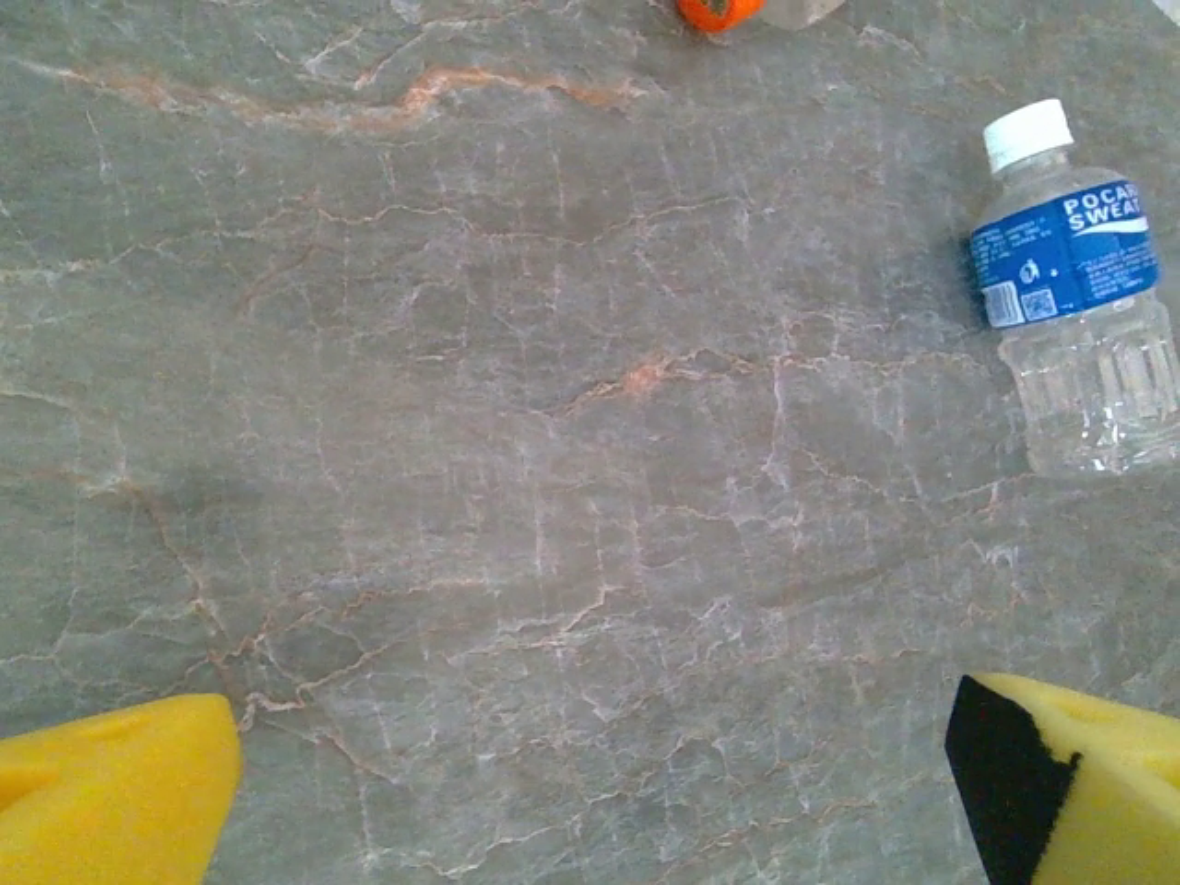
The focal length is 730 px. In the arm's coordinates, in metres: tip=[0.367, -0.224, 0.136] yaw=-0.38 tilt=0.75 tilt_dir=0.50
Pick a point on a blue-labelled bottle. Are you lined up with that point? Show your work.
Blue-labelled bottle: at (1066, 268)
Going straight down, the gripper lands at: (367, 614)
Offset right in the picture ≈ 0.265 m
Offset up in the picture ≈ 0.124 m
Picture right, in the arm's axes = (cos(yaw), sin(yaw)) = (cos(-0.38), sin(-0.38)) = (0.929, -0.371)
Picture up, in the arm's axes = (-sin(yaw), cos(yaw)) = (0.371, 0.929)
Move = offset right * picture right + offset up * picture up = 0.265 * (0.929, -0.371) + 0.124 * (0.371, 0.929) = (0.292, 0.017) m
New position = tip + move = (0.367, -0.224) + (0.292, 0.017) = (0.659, -0.207) m
Length of the move = sqrt(0.292^2 + 0.017^2) = 0.292 m
Lined up (within 0.02 m)? 0.292 >= 0.02, so no
